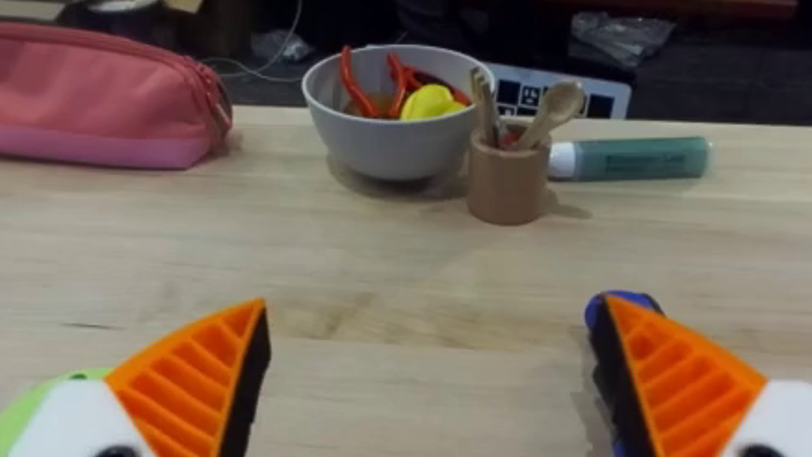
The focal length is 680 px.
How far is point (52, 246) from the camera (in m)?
0.481
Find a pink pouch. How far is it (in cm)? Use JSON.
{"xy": [82, 97], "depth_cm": 55.0}
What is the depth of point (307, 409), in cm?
36.5
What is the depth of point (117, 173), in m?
0.560
